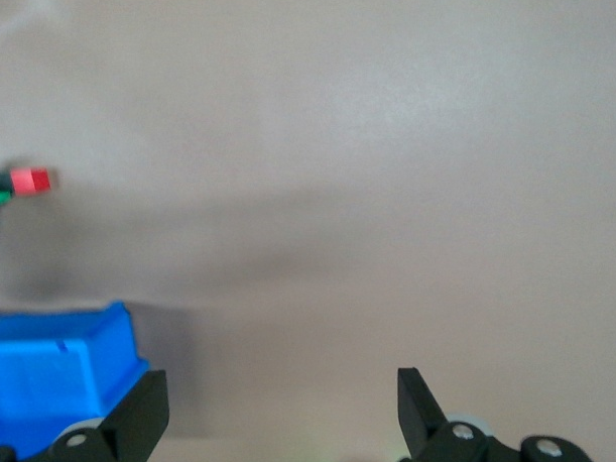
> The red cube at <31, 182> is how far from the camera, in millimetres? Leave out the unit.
625
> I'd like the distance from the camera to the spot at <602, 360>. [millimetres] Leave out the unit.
637
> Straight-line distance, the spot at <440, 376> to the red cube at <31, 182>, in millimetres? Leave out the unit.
752
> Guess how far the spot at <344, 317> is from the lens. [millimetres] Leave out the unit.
662
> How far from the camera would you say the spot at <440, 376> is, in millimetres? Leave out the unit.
669
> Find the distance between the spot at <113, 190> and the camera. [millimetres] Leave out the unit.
649
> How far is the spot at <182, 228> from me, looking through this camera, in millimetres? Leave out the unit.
653
